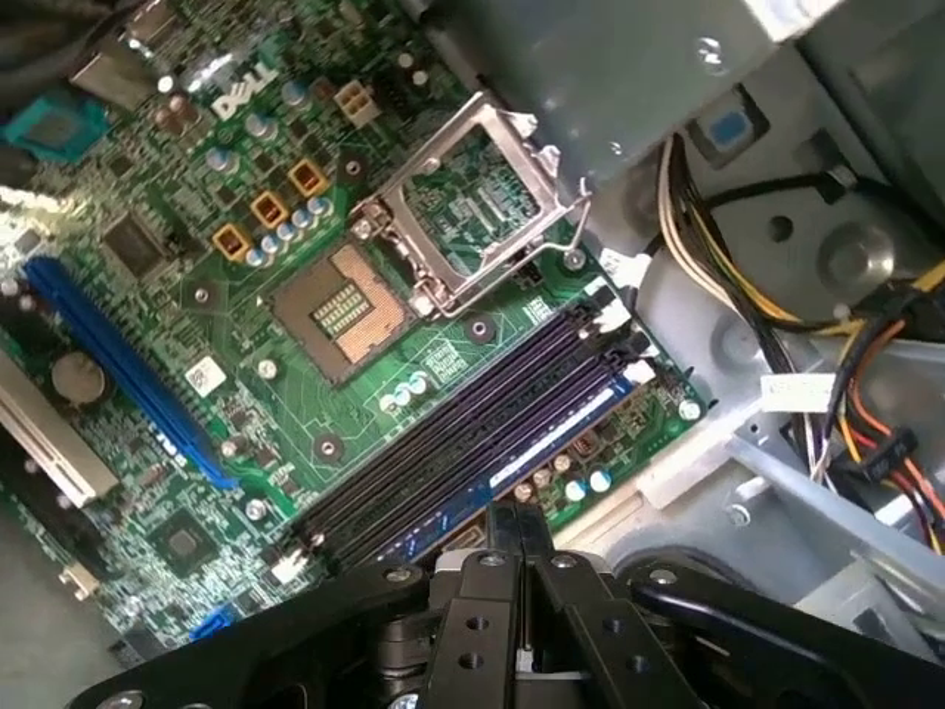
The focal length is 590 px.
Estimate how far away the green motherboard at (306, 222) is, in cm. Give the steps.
Physical size ≈ 19.8 cm
Edges: (95, 451), (447, 71)
Apparent size = √((447 − 95)² + (451 − 71)²) = 518 px
Distance = focal length × physical size ÷ apparent size = 590 × 19.8 ÷ 518 = 22.6 cm
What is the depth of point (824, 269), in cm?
22.4
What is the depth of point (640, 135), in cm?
12.8
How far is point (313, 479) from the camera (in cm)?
22.8
